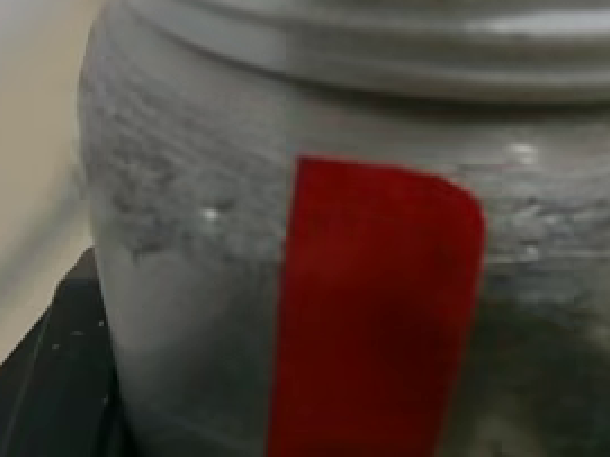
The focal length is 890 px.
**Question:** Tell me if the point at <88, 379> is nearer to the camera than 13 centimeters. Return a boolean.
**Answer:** true

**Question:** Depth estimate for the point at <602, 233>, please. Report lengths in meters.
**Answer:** The camera is separated from the point at <602, 233> by 0.052 meters.

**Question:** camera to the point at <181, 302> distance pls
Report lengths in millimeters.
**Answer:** Relative to the camera, the point at <181, 302> sits at a depth of 56 millimeters.

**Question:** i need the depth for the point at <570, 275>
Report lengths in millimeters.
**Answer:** The point at <570, 275> is at a depth of 52 millimeters.

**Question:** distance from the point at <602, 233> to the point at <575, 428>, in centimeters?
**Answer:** Going straight from the point at <602, 233> to the point at <575, 428> covers 1.3 centimeters.

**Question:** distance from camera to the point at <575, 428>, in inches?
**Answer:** The z-distance from the camera to the point at <575, 428> is 2.2 inches.

